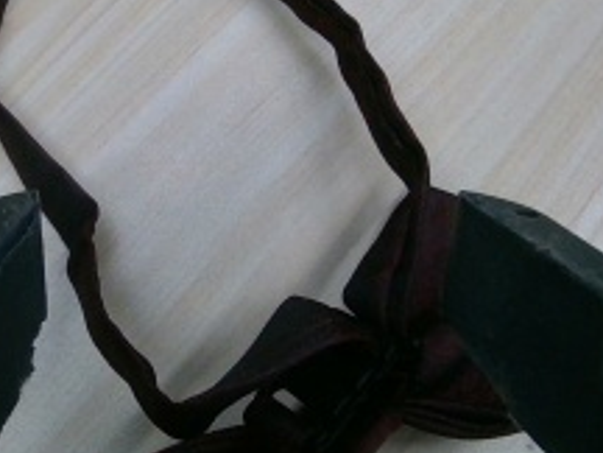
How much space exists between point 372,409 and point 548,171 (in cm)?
7.8

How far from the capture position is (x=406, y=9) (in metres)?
0.177

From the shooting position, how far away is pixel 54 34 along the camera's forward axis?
16.6cm

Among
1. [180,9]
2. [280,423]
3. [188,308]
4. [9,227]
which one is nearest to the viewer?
[9,227]

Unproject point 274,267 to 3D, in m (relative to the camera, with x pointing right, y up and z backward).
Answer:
(-0.007, -0.010, -0.148)

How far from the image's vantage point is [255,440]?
0.125 metres

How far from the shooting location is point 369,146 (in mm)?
161

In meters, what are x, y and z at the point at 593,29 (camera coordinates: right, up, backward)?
(0.078, 0.054, -0.177)

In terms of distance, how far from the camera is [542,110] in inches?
6.61

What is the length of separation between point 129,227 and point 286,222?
0.039m

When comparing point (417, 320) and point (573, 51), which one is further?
point (573, 51)

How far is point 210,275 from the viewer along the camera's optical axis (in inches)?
5.76

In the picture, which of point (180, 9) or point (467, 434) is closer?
point (467, 434)

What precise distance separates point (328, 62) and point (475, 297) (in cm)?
9.4

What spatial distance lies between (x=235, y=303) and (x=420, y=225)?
0.154 feet

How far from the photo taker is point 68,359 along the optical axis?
0.136 meters

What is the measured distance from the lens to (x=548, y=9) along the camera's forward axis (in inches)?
7.06

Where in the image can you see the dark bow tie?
(300, 415)
